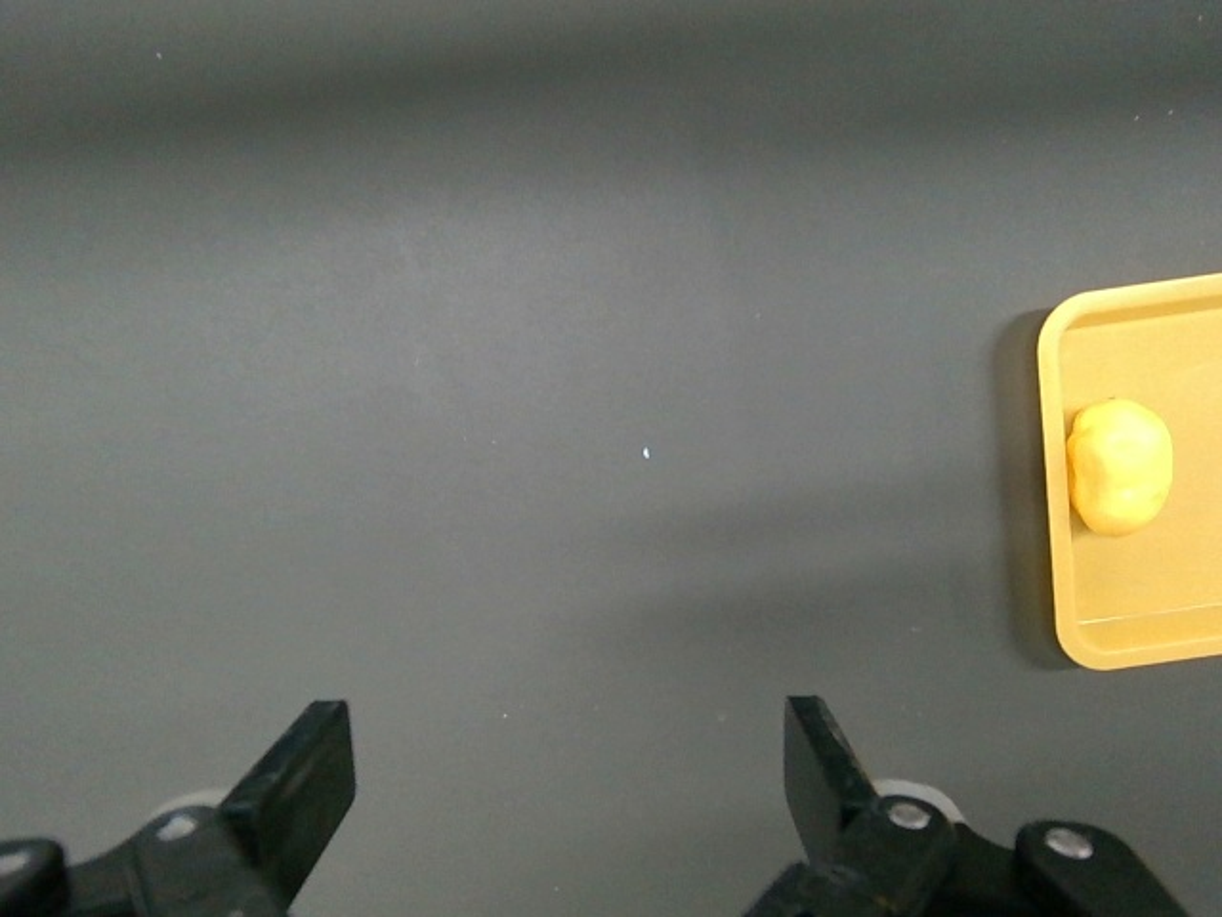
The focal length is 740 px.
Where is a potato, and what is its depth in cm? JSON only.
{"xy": [1117, 465], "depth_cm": 47.6}
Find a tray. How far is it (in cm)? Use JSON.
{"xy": [1070, 365], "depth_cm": 51.5}
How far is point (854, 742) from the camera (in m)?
0.556
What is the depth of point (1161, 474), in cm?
47.8
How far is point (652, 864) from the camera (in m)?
0.567
